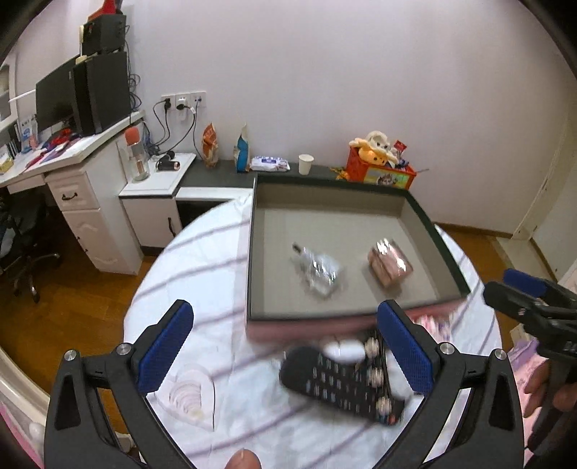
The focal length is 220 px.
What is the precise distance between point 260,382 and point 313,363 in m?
0.064

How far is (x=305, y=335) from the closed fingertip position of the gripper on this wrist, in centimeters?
10.1

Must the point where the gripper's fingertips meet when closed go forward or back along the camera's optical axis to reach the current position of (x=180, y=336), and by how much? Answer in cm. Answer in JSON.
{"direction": "back", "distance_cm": 4.0}

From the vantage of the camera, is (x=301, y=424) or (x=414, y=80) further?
(x=414, y=80)

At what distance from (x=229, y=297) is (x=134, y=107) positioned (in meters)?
1.216

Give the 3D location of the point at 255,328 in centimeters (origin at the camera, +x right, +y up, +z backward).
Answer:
(-2.5, -8.3, -19.1)

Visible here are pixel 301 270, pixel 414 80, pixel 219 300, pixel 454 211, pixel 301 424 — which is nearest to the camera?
pixel 301 424

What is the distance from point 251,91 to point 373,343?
1096mm

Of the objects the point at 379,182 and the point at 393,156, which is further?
the point at 379,182

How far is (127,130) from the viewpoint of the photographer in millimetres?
695

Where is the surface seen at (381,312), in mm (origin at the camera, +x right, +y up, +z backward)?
(51, -39, -104)

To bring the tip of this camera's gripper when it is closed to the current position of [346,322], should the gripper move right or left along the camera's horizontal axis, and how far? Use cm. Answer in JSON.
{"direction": "right", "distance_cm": 6.0}

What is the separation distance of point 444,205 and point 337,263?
1.686m

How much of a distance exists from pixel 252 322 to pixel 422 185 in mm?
1544

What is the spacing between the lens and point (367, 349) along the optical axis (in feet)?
0.616

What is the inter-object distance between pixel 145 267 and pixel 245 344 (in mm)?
1115

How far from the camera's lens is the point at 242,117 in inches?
38.90

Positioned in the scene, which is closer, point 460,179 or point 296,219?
point 296,219

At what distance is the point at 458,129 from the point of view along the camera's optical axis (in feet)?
3.175

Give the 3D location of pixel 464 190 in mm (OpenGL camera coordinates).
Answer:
(1441, 371, -1302)

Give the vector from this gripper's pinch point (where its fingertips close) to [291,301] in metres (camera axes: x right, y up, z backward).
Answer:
(0.010, -0.040, -0.120)

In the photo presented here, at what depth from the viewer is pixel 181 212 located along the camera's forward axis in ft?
3.067

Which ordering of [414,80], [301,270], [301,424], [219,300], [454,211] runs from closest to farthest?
[301,424] < [219,300] < [301,270] < [414,80] < [454,211]

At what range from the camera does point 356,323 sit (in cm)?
20.0

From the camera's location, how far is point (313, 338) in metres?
0.213

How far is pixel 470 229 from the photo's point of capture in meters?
1.606

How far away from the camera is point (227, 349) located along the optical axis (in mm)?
202
